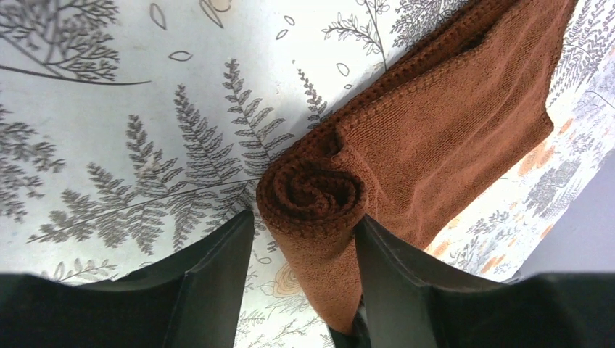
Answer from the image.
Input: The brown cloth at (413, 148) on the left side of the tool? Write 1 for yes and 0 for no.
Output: 0
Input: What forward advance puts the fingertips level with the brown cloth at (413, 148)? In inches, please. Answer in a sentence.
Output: Moving straight along its axis, the tool tip reaches the level of the brown cloth at (413, 148) after 1.6 in.
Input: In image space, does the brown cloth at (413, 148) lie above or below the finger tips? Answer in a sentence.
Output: The brown cloth at (413, 148) appears above the finger tips in the image.
